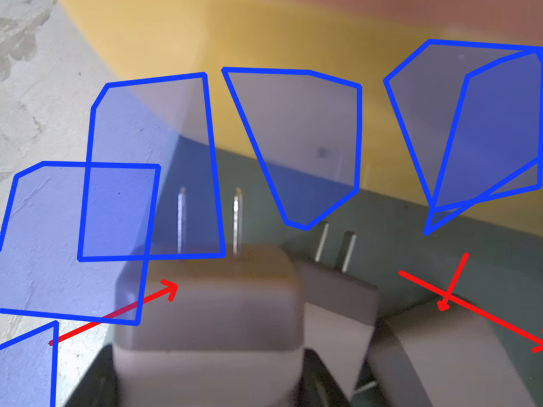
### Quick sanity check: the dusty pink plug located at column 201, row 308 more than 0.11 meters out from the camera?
Nope

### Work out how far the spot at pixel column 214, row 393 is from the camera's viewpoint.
0.081 meters

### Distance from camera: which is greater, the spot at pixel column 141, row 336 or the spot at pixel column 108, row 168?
The spot at pixel column 108, row 168

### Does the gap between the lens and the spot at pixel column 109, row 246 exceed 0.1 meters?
Yep

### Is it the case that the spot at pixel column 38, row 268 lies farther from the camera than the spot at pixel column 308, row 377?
Yep

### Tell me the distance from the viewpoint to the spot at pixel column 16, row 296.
0.206 meters

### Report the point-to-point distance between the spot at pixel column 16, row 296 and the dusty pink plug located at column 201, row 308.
0.189 meters

